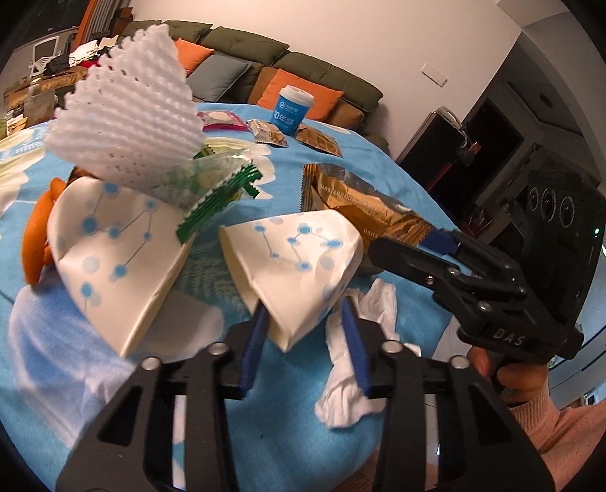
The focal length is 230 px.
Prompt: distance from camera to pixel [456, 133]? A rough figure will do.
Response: 120 cm.

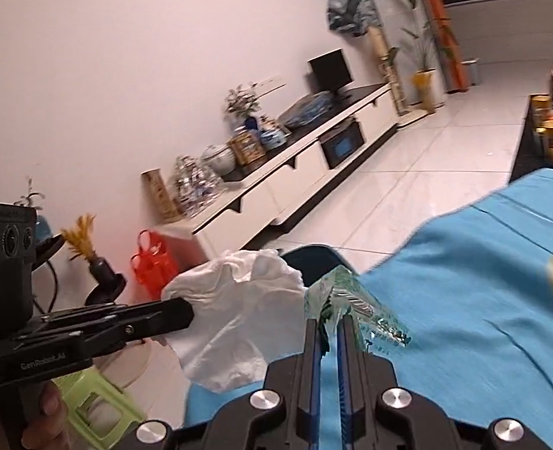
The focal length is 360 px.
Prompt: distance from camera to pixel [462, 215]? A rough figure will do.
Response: 31 cm.

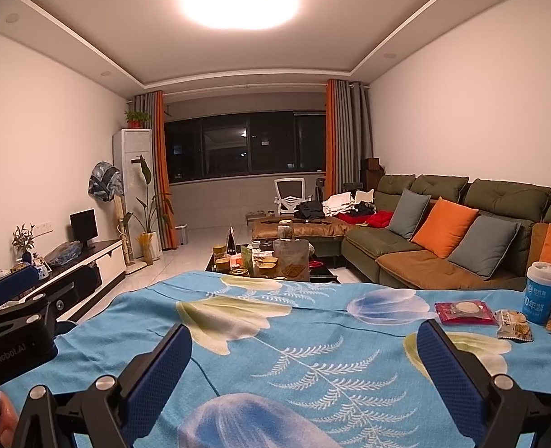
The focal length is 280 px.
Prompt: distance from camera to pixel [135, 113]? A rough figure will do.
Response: 319 cm.

